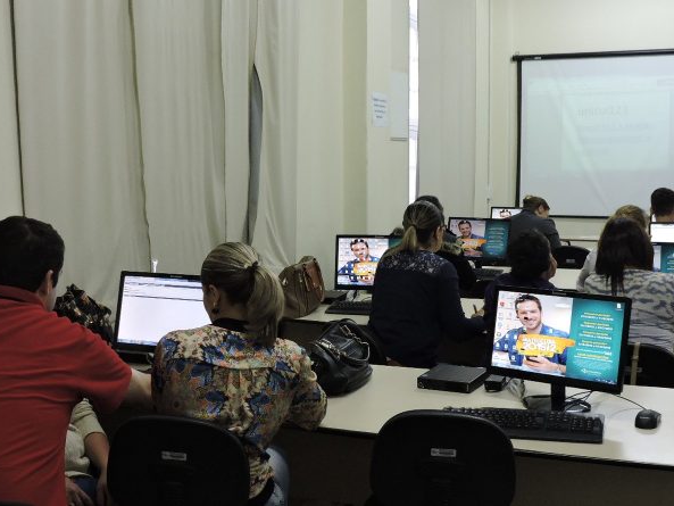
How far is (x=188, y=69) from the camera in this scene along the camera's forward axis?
4063 mm

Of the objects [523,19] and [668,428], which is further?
[523,19]

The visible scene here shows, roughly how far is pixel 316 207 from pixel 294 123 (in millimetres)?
718

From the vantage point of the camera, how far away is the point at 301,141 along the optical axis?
5.27 meters

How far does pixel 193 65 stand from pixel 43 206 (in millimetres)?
1290

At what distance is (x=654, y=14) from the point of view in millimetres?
8599

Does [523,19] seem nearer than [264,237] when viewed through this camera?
No

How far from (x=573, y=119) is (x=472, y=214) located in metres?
1.59

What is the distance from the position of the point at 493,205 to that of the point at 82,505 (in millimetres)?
7634

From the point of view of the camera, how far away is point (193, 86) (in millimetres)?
4129

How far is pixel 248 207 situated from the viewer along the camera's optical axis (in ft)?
15.5

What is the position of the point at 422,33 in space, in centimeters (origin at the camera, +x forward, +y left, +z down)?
(733, -76, -195)

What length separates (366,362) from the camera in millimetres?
2955

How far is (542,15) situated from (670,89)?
1.61 metres

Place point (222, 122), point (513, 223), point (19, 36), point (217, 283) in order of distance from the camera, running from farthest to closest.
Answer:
point (513, 223) > point (222, 122) > point (19, 36) > point (217, 283)

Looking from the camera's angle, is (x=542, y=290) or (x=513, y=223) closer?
(x=542, y=290)

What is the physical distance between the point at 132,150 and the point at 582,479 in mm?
2323

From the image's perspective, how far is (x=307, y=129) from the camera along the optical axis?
17.5 ft

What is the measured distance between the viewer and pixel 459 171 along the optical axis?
27.3 feet

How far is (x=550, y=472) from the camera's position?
2.62m

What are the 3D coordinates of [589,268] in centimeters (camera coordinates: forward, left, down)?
(428, -132, 8)

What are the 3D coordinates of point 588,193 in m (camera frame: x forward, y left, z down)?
(9.00, -2.76, -0.65)

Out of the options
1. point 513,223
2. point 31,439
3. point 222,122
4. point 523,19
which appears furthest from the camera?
point 523,19
